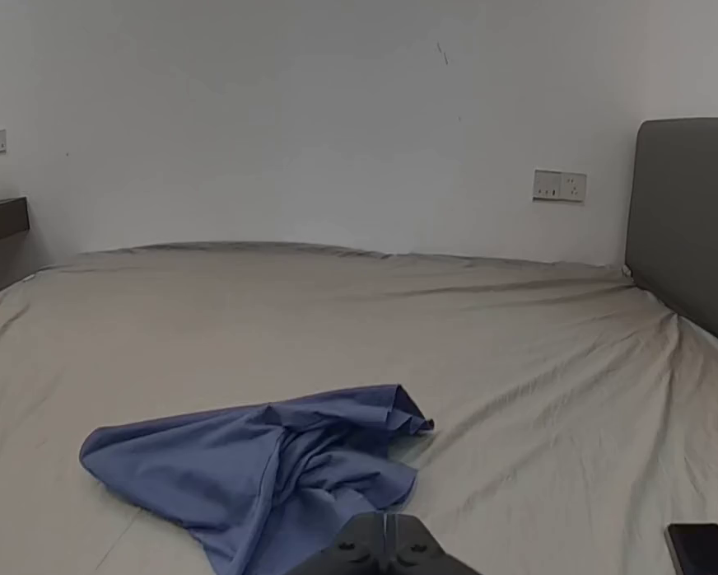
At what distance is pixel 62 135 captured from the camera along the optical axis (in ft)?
4.946

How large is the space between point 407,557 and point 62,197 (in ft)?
6.369

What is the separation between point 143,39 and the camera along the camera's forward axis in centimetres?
137.8

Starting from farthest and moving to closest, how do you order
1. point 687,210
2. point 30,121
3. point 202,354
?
1. point 30,121
2. point 687,210
3. point 202,354

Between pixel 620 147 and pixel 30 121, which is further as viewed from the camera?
pixel 30 121

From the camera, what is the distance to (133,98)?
1445 millimetres

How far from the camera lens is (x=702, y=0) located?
879 mm

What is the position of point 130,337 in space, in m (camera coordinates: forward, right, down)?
(0.876, -0.463, 0.094)

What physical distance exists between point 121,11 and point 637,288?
192.9 centimetres

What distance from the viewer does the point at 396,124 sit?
1.393m

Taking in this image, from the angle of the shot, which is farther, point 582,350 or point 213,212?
point 213,212

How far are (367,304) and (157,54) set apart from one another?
114.9 cm

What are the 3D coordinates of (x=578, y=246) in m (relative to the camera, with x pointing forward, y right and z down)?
(1.430, 0.719, -0.143)

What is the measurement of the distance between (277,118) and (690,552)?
4.835 feet

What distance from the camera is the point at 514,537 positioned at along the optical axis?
404mm

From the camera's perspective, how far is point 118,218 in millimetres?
1582

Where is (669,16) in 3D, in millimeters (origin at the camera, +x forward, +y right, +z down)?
(1054, 913, -835)

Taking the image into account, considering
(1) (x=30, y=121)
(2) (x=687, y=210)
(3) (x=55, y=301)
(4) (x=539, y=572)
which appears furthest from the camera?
(1) (x=30, y=121)

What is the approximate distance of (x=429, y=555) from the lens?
0.084 m

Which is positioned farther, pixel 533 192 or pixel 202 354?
pixel 533 192

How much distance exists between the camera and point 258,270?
1.322 metres

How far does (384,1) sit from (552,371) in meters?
1.187

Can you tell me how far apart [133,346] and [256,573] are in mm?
600
